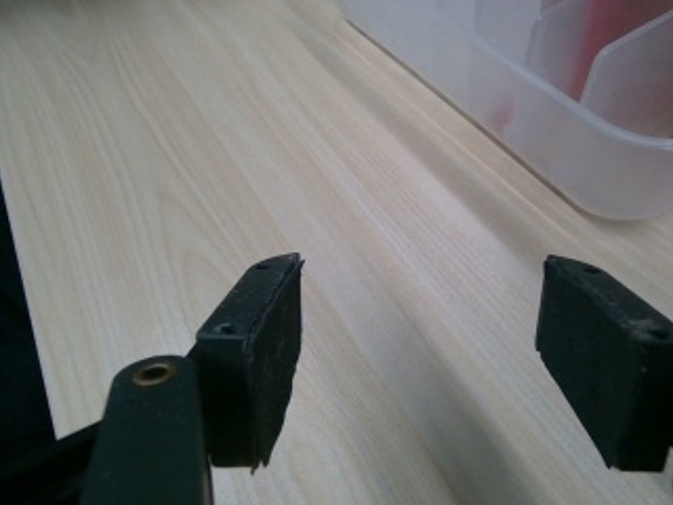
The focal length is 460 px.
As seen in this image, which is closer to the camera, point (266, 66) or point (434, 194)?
point (434, 194)

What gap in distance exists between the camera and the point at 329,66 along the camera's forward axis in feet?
0.811

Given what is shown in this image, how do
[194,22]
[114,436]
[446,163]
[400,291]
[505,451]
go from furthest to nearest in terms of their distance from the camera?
[194,22] > [446,163] > [400,291] > [505,451] > [114,436]

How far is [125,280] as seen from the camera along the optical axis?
201mm

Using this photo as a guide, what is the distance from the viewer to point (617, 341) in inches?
2.74

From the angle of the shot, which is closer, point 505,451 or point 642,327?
point 642,327

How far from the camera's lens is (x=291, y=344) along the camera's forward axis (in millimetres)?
93

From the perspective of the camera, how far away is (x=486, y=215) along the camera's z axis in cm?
17.6

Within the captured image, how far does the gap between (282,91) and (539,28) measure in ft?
0.456

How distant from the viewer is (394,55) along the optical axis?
22.8 cm

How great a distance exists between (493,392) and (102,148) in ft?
0.747

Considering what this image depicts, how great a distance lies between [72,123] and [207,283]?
0.491ft

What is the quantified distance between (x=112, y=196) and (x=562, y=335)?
0.700 ft

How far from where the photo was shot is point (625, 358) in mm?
67

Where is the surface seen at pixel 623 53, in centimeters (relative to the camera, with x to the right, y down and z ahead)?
(8.3, -5.7, 12.4)

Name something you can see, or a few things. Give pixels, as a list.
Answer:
- clear plastic bin (604,148)

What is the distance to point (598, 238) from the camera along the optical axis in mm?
160

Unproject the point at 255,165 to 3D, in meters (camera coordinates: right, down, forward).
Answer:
(-0.038, -0.041, 0.220)
